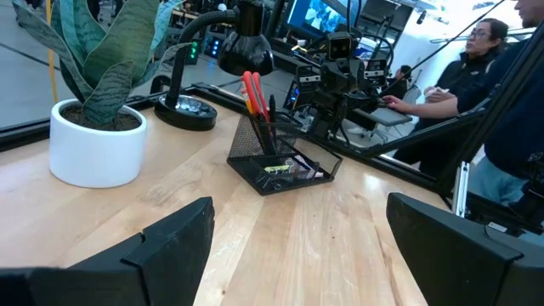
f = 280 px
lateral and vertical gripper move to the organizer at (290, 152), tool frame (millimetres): 19 to the right / 115 down
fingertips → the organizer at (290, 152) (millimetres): 408
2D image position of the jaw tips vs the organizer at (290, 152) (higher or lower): lower
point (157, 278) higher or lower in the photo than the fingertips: lower
